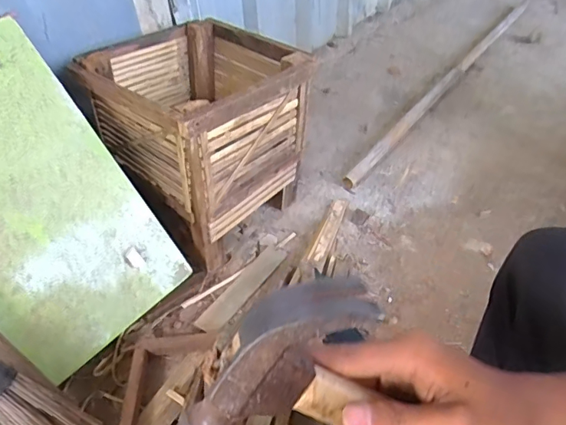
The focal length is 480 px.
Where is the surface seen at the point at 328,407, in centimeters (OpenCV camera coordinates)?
(2.5, 10.6, 26.2)

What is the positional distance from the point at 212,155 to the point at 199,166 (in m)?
0.034

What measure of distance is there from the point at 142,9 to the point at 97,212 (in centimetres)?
51.3

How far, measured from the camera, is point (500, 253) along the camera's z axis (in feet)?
3.590

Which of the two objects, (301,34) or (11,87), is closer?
(11,87)

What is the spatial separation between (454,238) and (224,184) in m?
0.552

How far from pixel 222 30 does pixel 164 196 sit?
0.401 metres

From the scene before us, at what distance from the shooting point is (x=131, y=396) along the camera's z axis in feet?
2.732

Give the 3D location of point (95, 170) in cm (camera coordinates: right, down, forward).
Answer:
(-34.3, -7.6, 87.7)

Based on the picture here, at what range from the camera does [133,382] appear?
0.850 meters

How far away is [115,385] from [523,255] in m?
0.726

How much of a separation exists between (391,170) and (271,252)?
47.0 cm

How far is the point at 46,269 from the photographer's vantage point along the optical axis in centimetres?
82.2

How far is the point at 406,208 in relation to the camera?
3.843ft

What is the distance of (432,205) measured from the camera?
1201 millimetres

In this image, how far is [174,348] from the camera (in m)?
0.912

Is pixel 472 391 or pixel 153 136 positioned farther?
pixel 153 136

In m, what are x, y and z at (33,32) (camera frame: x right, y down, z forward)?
(-0.495, -0.357, 0.951)

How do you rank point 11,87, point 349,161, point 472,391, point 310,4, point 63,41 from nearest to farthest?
point 472,391 < point 11,87 < point 63,41 < point 349,161 < point 310,4

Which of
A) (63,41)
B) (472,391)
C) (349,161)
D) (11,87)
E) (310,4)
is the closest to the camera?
(472,391)

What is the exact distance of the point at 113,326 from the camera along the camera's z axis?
0.877m

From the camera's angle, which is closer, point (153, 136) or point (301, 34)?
point (153, 136)

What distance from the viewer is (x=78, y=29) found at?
974mm
